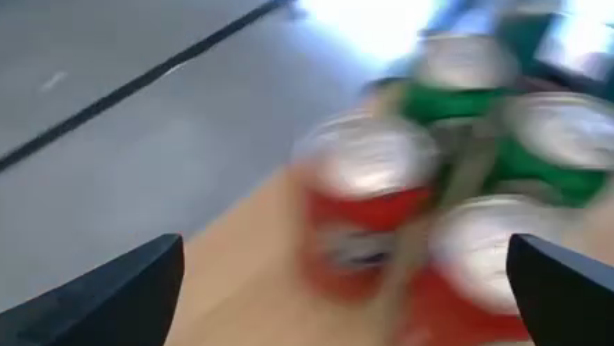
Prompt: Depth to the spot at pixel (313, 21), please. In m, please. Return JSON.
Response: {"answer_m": 2.10}

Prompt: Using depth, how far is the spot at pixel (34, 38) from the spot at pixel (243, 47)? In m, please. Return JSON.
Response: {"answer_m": 0.93}

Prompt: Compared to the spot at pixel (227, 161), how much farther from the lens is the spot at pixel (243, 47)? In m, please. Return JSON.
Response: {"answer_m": 0.41}

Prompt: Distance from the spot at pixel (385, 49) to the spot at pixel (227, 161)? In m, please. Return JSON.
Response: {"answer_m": 0.89}

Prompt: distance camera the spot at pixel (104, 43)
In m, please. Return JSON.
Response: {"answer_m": 1.95}

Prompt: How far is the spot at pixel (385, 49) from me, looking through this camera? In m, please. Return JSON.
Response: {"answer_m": 1.97}

